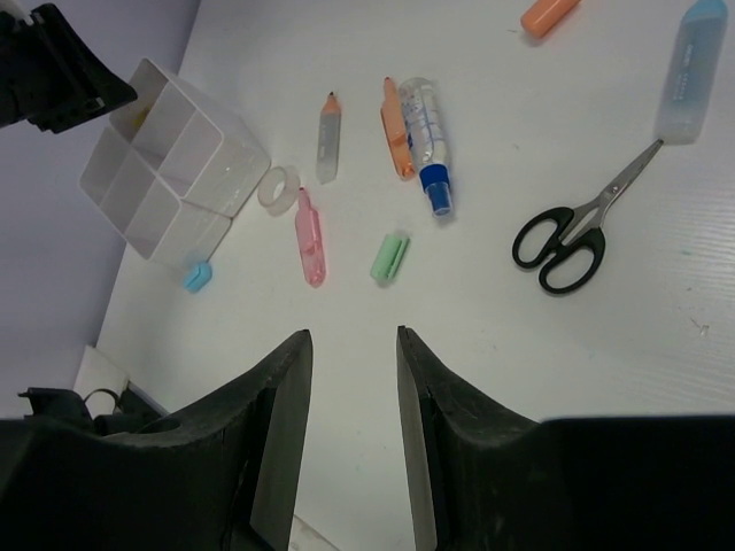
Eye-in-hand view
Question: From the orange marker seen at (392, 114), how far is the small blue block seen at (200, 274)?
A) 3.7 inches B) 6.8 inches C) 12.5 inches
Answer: C) 12.5 inches

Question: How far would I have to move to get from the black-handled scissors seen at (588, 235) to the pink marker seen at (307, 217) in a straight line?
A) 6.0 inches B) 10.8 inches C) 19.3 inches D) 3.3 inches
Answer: B) 10.8 inches

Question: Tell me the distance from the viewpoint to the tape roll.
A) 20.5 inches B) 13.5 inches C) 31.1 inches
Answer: A) 20.5 inches

